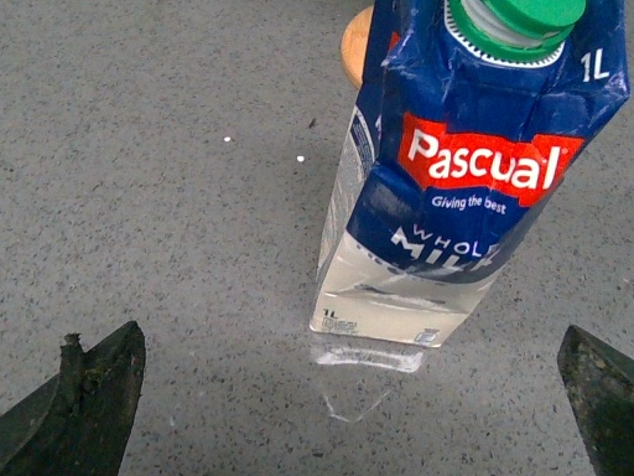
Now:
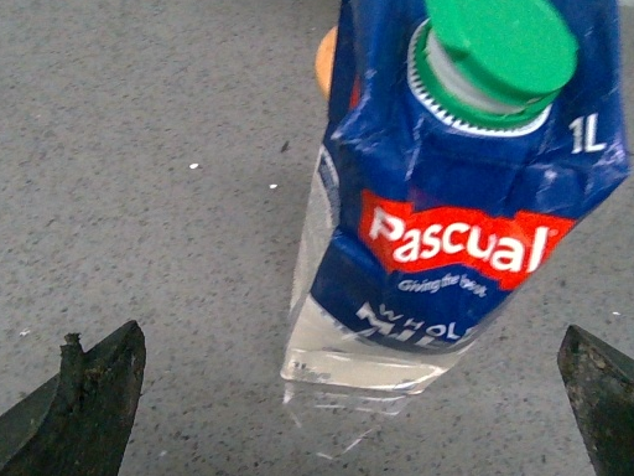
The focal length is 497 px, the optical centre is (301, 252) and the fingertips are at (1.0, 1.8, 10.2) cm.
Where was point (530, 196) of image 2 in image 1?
[546, 121]
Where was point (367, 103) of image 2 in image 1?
[411, 36]
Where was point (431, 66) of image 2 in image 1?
[464, 8]
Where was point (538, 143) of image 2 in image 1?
[553, 75]
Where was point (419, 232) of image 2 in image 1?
[450, 152]
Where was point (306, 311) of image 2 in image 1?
[341, 250]
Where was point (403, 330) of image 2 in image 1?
[432, 250]
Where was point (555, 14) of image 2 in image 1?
out of view
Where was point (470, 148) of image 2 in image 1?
[495, 78]
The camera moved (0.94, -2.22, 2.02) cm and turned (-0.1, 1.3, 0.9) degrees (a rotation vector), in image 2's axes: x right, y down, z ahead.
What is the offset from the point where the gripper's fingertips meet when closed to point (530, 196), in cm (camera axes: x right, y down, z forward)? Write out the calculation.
In image 1: (546, 121)
Lens distortion: small
Corrected for the turn = (546, 121) rotated by (0.1, -1.3, -0.9) degrees = (530, 118)
Disparity in y = 118 - 196 = -78 px
Pixels from centre = 118 - 252 = -134 px
Depth = (focal length * move down - pixels from centre * move ahead) / disparity = (497 * (-2.22) - (-134) * 2.02) / (-78) = (-1103.34 - (-270.68)) / (-78) = -832.66 / (-78) = 10.7 cm
Right of the camera = (x - centre x) * depth / focal length = (530 - 301) * 10.7 / 497 = 4.9 cm
Down from the camera = (y - centre y) * depth / focal length = (196 - 252) * 10.7 / 497 = -1.2 cm
From the fingertips = (right, down, depth) - fingertips = (4.9, -1.2, 10.7) - (1.0, 1.8, 10.2) = (3.9, -3.0, 0.5) cm
Between the fingers? no
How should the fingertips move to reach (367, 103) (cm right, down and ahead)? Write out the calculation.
In image 1: (411, 36)
Lens distortion: small
Corrected for the turn = (411, 36) rotated by (0.1, -1.3, -0.9) degrees = (396, 34)
Disparity in y = 34 - 103 = -69 px
Pixels from centre = 34 - 252 = -218 px
Depth = (focal length * move down - pixels from centre * move ahead) / disparity = (497 * (-2.22) - (-218) * 2.02) / (-69) = (-1103.34 - (-440.36)) / (-69) = -662.98 / (-69) = 9.6 cm
Right of the camera = (x - centre x) * depth / focal length = (367 - 301) * 9.6 / 497 = 1.3 cm
Down from the camera = (y - centre y) * depth / focal length = (103 - 252) * 9.6 / 497 = -2.9 cm
From the fingertips = (right, down, depth) - fingertips = (1.3, -2.9, 9.6) - (1.0, 1.8, 10.2) = (0.3, -4.7, -0.6) cm
Between the fingers? no
